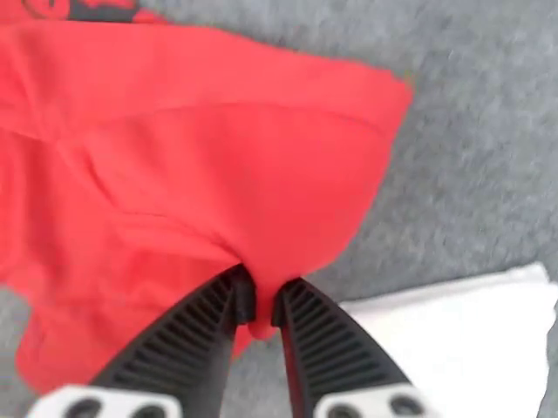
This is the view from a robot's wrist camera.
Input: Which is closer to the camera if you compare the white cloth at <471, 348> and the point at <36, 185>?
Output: the point at <36, 185>
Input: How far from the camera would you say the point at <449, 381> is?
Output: 287 mm
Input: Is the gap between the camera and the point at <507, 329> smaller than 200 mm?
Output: no
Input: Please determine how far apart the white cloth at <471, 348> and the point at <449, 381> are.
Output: 29 mm
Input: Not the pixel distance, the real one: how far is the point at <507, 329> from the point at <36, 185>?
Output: 324 mm
